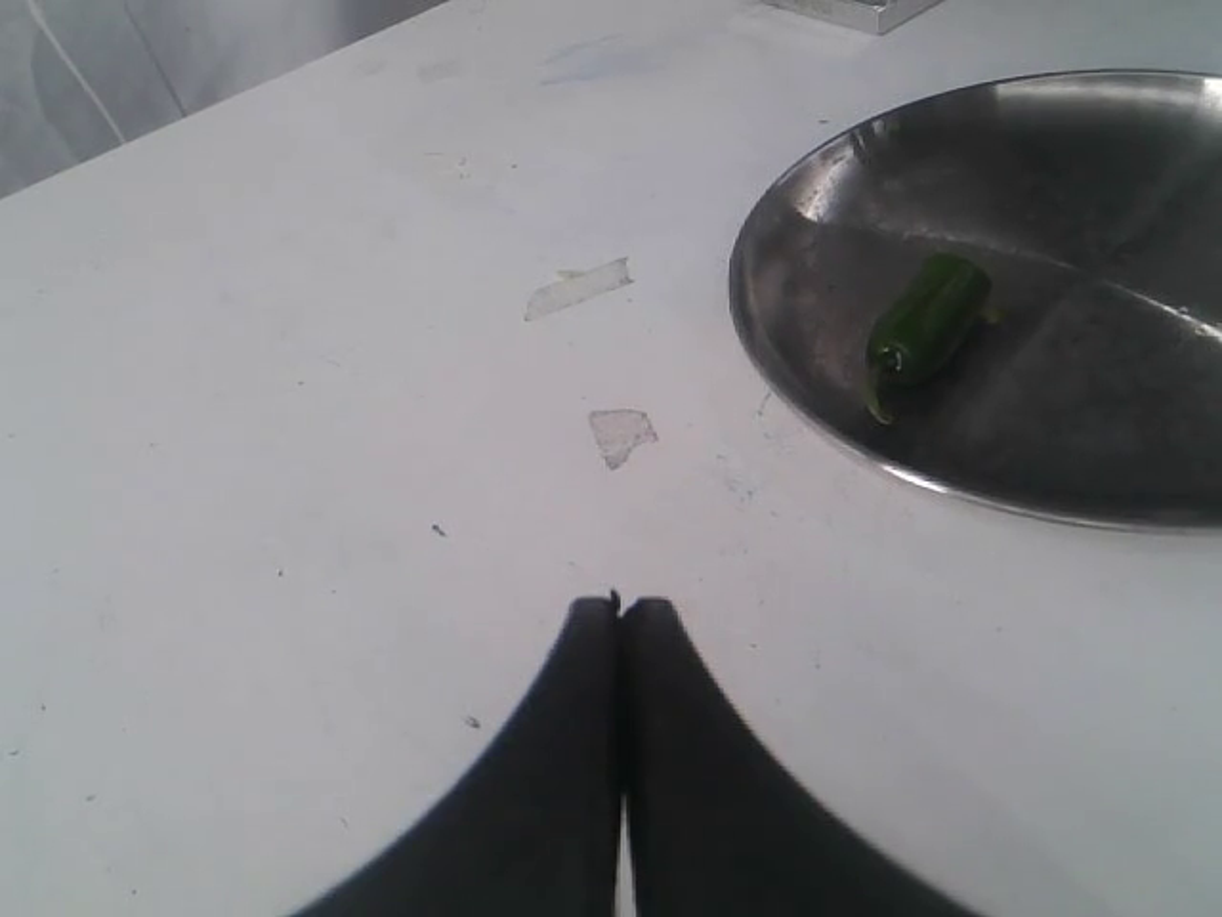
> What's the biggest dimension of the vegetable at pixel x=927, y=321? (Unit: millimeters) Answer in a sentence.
The real-world length of the vegetable at pixel x=927, y=321 comes to approximately 59mm.
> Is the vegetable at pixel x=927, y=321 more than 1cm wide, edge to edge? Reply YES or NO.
YES.
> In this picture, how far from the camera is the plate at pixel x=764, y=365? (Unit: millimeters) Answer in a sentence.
Along the camera's viewing axis, the plate at pixel x=764, y=365 is 328mm out.
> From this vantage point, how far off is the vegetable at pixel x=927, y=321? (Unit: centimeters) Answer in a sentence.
The camera sees the vegetable at pixel x=927, y=321 at a depth of 30.6cm.
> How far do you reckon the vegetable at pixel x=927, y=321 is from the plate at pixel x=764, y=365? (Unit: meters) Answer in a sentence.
In the real scene, the vegetable at pixel x=927, y=321 and the plate at pixel x=764, y=365 are separated by 0.055m, point to point.
